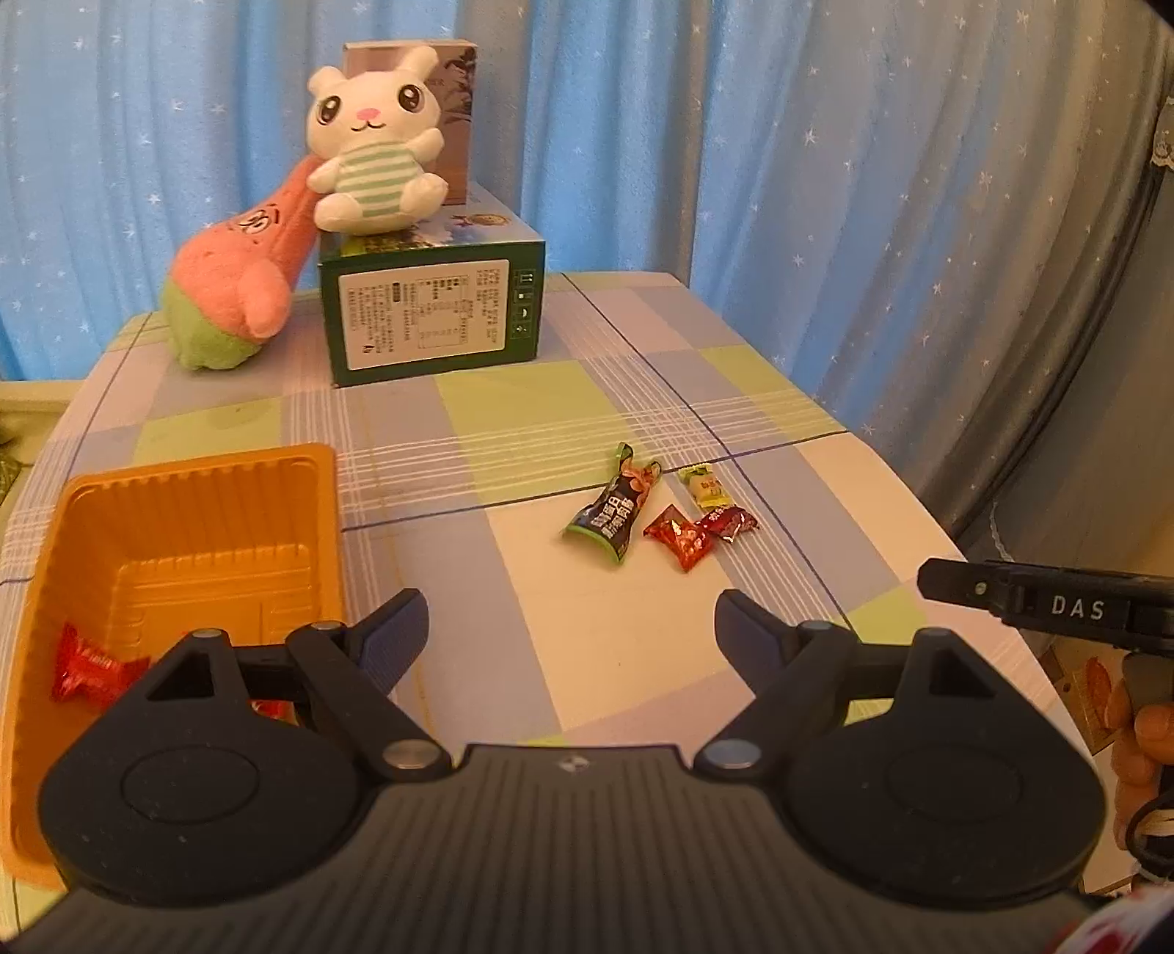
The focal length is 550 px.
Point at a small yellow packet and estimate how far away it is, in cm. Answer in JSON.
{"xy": [698, 478], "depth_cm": 43.6}
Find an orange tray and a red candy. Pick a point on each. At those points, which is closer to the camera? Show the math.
Orange tray: at (161, 551), depth: about 30.3 cm
Red candy: at (670, 528), depth: about 38.2 cm
Depths: 30.3 < 38.2
Closer: orange tray
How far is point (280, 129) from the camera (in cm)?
62.2
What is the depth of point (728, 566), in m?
0.381
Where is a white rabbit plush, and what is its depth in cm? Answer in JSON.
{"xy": [373, 124], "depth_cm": 37.8}
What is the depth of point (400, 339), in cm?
47.3
